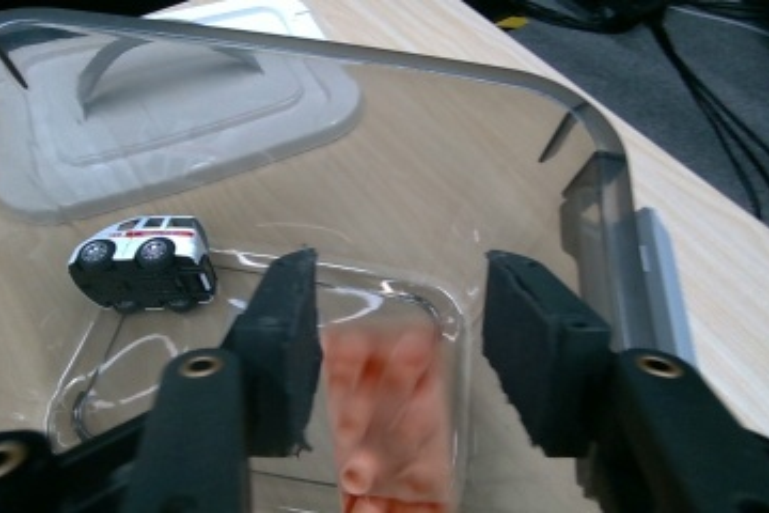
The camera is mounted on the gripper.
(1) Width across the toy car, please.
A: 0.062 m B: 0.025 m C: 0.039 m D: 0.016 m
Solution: A
